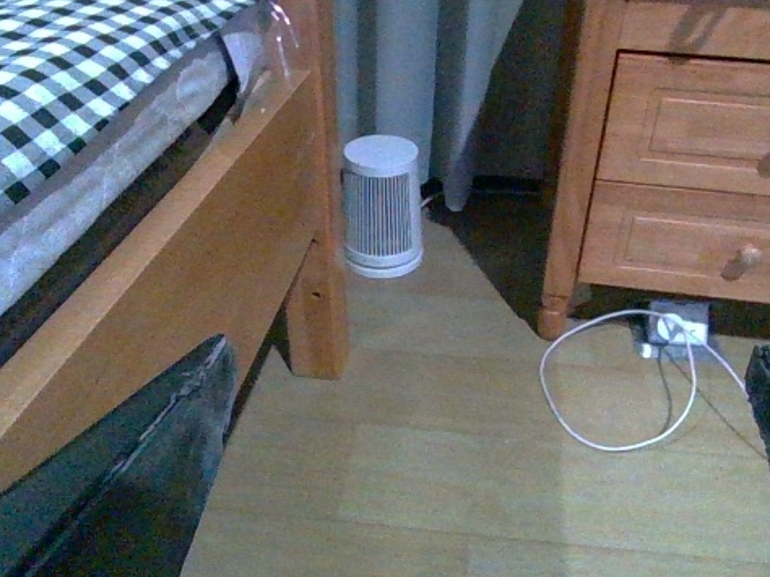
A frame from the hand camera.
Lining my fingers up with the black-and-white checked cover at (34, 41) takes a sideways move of 20.8 centimetres left.
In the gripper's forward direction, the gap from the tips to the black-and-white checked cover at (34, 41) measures 24.9 centimetres.
